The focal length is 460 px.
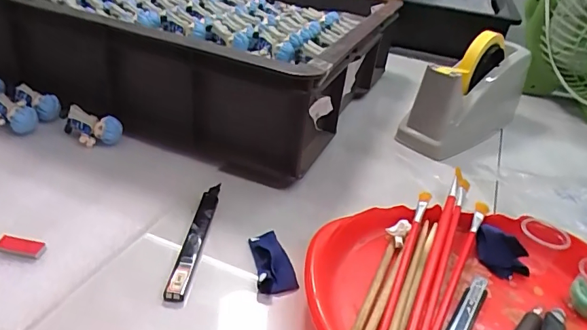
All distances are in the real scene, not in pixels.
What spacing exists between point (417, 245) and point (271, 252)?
4.93 inches

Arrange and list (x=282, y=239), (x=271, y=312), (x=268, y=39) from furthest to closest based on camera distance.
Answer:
1. (x=268, y=39)
2. (x=282, y=239)
3. (x=271, y=312)

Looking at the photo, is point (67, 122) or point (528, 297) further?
point (67, 122)

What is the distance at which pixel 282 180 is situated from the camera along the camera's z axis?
0.459 m

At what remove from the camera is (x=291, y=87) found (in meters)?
0.406

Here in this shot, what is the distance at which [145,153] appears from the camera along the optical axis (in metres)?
0.493

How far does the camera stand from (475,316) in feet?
1.091

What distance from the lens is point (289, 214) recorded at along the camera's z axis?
42.4 cm

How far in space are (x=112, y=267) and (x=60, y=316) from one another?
0.051 metres

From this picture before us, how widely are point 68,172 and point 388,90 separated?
1.543 feet

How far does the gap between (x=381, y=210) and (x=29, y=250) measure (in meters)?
0.287

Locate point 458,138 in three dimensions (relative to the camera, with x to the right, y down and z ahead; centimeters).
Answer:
(20.0, -3.3, 55.5)

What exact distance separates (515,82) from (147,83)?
0.479 m

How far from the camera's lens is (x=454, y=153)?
22.07 inches

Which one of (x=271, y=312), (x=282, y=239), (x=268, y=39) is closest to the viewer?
(x=271, y=312)

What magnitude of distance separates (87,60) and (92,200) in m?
0.173

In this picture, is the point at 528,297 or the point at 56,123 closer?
the point at 528,297

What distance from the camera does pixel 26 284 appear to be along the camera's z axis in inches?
12.68

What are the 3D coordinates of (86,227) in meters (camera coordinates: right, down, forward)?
(-0.171, 0.052, 0.377)

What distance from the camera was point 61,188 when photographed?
1.404 ft

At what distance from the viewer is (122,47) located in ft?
1.470

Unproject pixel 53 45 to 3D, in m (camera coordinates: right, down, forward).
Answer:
(-0.267, -0.133, 0.509)
